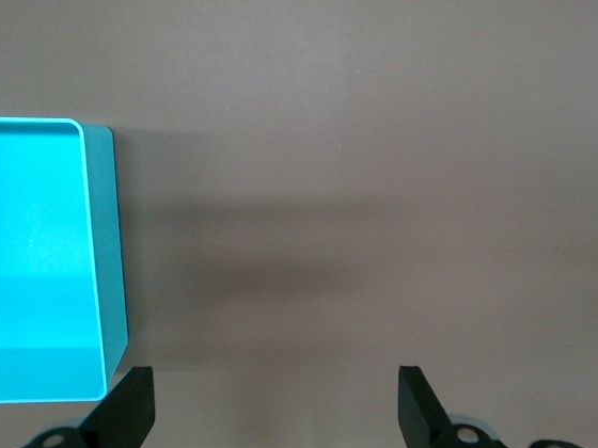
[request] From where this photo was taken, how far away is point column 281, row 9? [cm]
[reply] 48.4 cm.
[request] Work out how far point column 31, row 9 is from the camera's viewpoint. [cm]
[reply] 47.1 cm.
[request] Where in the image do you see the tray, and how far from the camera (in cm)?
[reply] column 106, row 276, 48.3 cm
